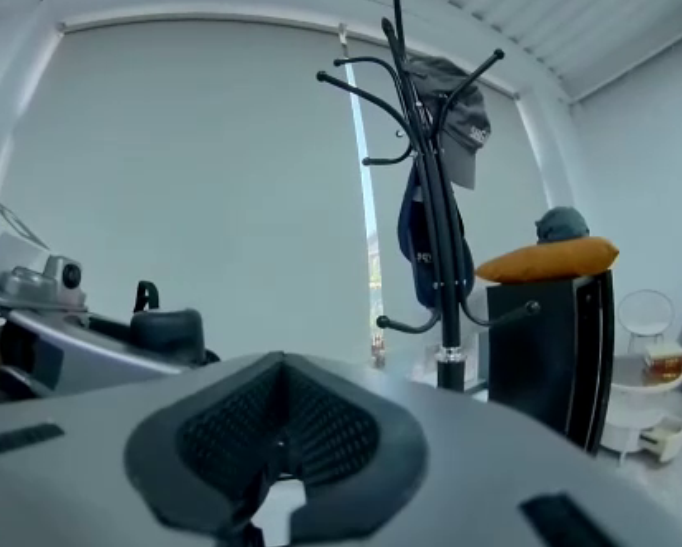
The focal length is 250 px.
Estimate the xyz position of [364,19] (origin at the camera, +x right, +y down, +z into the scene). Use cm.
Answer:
(21.2, -148.8, 105.1)

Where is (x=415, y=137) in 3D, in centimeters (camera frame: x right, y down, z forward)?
(14.7, -24.7, 42.5)

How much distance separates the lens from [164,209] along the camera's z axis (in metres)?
0.76

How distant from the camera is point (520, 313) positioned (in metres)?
0.36

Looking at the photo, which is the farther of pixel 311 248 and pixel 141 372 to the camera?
pixel 311 248

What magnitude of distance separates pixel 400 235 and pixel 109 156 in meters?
1.10

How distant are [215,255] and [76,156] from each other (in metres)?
0.76

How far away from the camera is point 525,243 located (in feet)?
5.10

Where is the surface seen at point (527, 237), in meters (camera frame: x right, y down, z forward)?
(1.299, -0.208, 1.571)

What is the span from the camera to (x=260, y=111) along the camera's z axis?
0.90 metres

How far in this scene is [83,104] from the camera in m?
0.58

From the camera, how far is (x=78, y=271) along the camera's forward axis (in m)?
0.12

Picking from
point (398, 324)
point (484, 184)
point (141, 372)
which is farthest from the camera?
point (484, 184)

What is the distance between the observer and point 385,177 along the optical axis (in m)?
1.12

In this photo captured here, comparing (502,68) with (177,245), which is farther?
(502,68)

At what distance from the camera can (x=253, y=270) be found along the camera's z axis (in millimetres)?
888

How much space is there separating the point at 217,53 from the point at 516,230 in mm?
2032

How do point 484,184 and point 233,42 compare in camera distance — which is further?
point 484,184

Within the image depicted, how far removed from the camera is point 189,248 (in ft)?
2.60

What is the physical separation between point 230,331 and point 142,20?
165.6 centimetres

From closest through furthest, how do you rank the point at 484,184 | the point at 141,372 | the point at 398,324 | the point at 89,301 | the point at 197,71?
the point at 141,372 → the point at 398,324 → the point at 89,301 → the point at 197,71 → the point at 484,184

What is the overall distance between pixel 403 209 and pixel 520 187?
1.71 m

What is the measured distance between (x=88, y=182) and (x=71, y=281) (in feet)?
3.27
